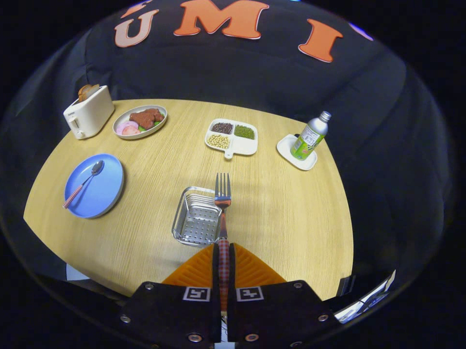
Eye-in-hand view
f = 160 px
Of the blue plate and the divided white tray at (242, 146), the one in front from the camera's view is the blue plate.
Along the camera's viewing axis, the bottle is 327 mm out.
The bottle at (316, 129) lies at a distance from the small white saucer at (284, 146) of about 144 mm.
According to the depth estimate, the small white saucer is 463 mm from the camera.
